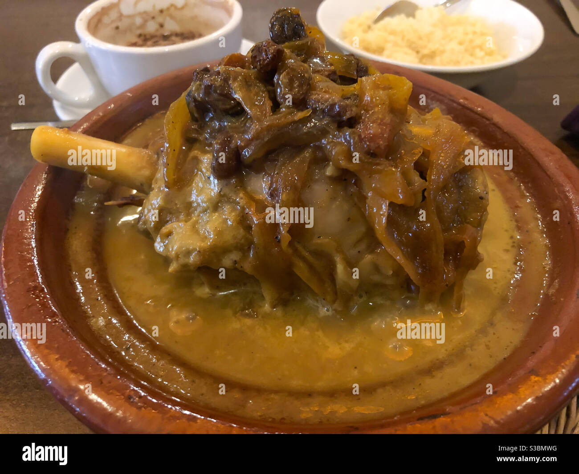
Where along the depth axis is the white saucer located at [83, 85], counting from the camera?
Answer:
It's about 0.389 meters away.
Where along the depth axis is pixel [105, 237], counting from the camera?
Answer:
It's about 0.262 meters away.
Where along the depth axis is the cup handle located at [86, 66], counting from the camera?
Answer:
It's about 0.356 meters away.
